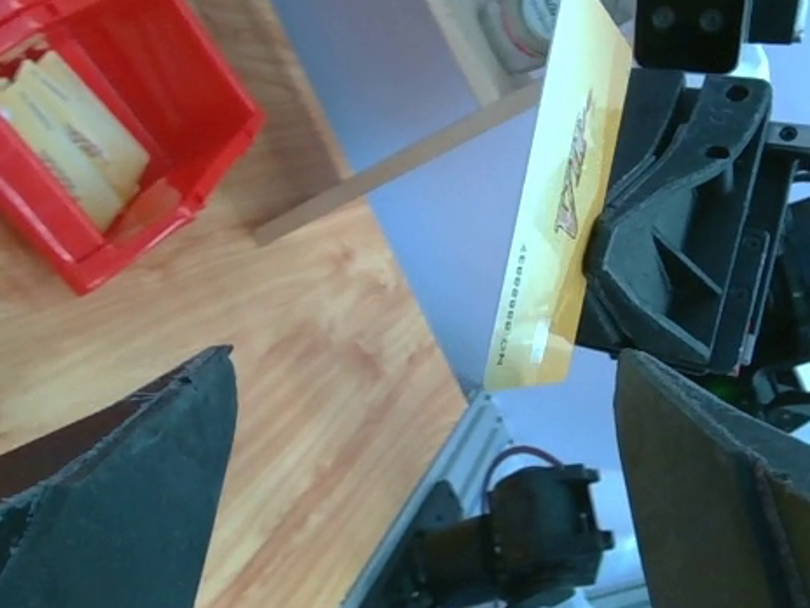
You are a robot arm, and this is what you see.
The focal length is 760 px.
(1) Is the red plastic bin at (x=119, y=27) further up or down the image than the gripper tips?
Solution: Up.
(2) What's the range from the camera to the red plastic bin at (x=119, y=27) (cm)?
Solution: 47.2
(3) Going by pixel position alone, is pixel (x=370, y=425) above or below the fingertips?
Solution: Below.
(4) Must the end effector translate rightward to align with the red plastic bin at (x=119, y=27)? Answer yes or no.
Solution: No.
